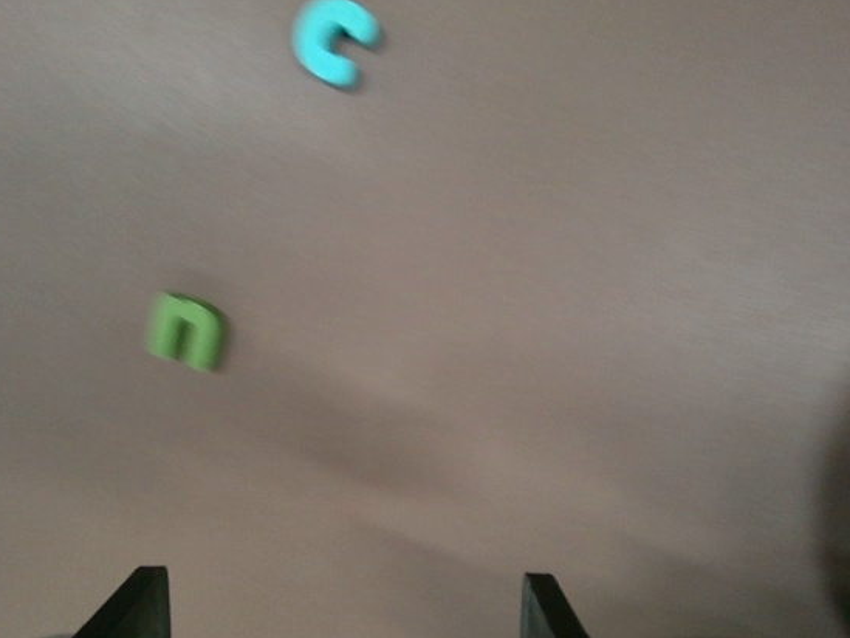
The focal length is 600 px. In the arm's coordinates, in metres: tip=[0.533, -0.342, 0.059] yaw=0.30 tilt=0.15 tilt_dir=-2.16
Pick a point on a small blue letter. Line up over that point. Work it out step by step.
Small blue letter: pixel (319, 58)
Where the gripper would land: (377, 503)
Error right in the image ≈ -0.014 m
Error up in the image ≈ 0.156 m
Image right, in the arm's axes = (cos(yaw), sin(yaw)) = (cos(0.30), sin(0.30)) = (0.955, 0.296)
Image up, in the arm's axes = (-sin(yaw), cos(yaw)) = (-0.296, 0.955)
Move = error right × image right + error up × image up = -0.014 × (0.955, 0.296) + 0.156 × (-0.296, 0.955) = (-0.060, 0.145) m
New position = tip + move = (0.533, -0.342) + (-0.060, 0.145) = (0.473, -0.197) m
Distance to move = √((-0.060)² + 0.145²) = 0.157 m
Lined up already (within 0.02 m)? 0.157 ≥ 0.02, so no
